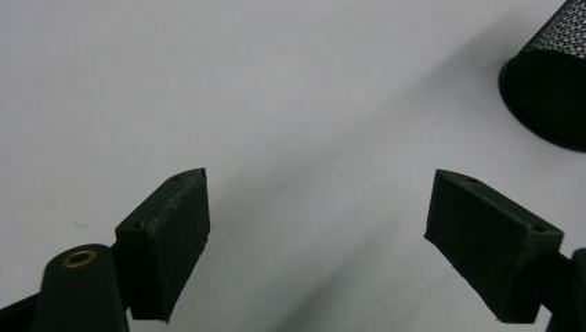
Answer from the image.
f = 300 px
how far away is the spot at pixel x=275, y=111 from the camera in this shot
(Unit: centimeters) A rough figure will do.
Roughly 18 centimeters.
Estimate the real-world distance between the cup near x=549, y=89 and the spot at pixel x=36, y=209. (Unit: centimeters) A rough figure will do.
Around 29 centimeters.
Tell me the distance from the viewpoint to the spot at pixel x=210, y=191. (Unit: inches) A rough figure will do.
Maybe 6 inches.
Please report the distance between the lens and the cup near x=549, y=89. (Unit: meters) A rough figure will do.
Roughly 0.18 meters from the viewpoint.
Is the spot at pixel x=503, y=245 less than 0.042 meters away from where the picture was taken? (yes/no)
No
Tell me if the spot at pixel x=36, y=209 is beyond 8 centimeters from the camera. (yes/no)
Yes
